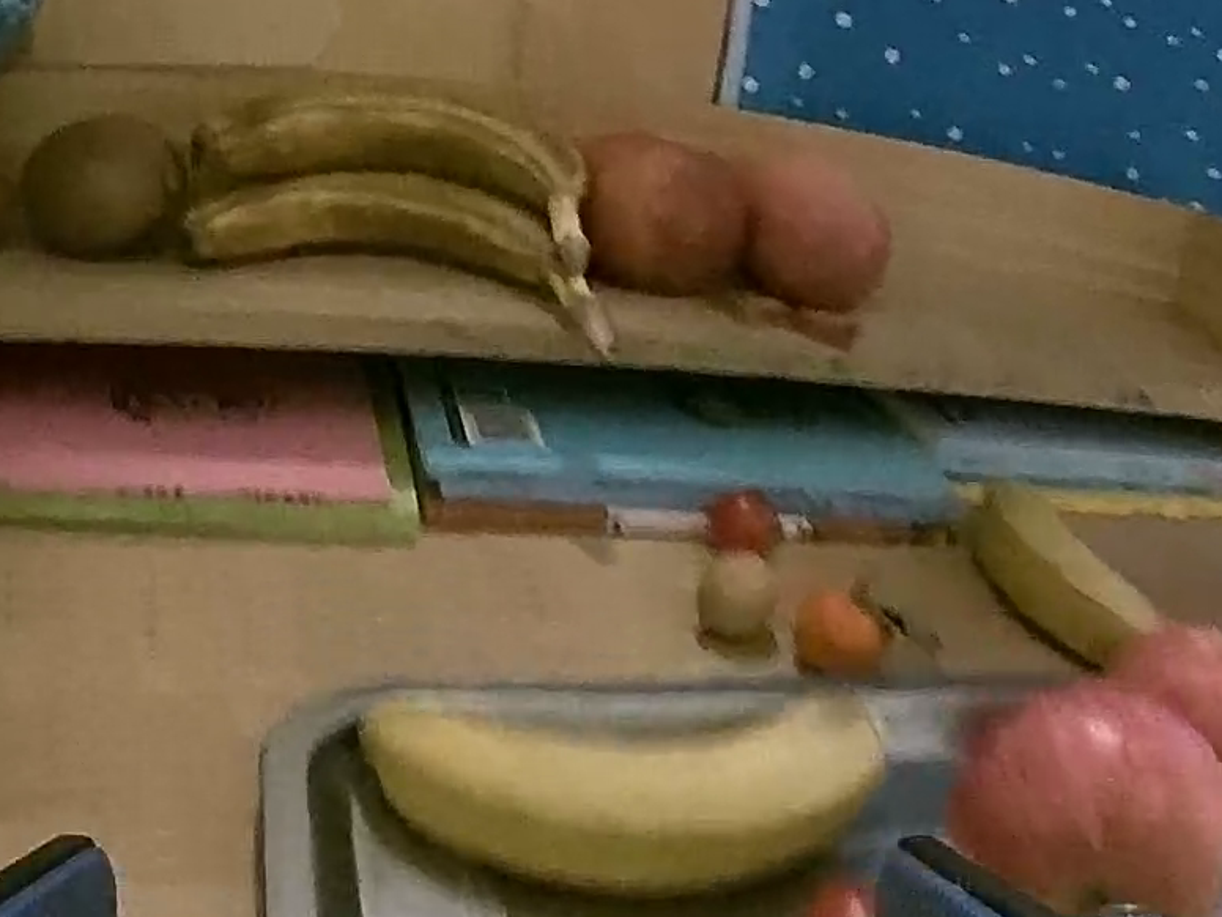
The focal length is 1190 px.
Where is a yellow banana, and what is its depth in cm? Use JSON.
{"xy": [618, 794], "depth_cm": 24.6}
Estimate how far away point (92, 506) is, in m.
0.366
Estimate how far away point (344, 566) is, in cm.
37.0
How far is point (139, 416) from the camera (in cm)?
40.7
